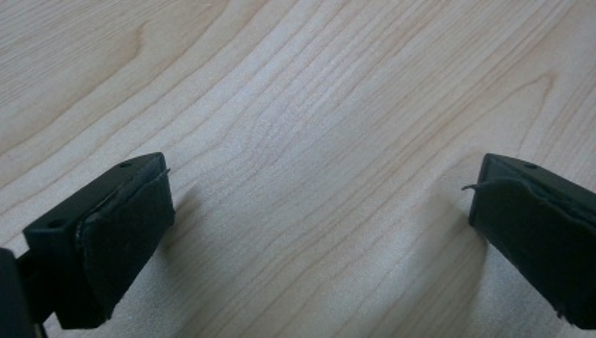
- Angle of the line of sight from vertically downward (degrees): 23
